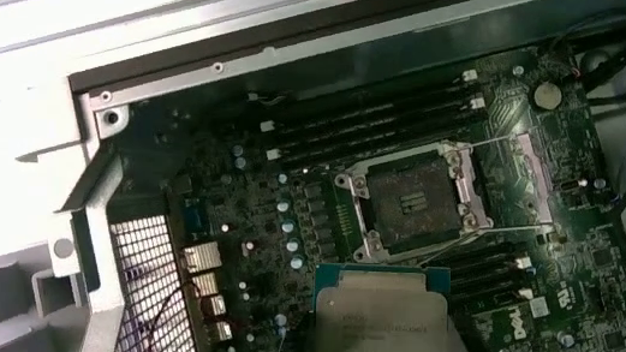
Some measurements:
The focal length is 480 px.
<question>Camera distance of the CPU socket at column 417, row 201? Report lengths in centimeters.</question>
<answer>~34.3 cm</answer>
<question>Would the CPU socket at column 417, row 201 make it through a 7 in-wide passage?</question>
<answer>Yes</answer>
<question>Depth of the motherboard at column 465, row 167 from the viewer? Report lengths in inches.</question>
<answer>~13.2 in</answer>
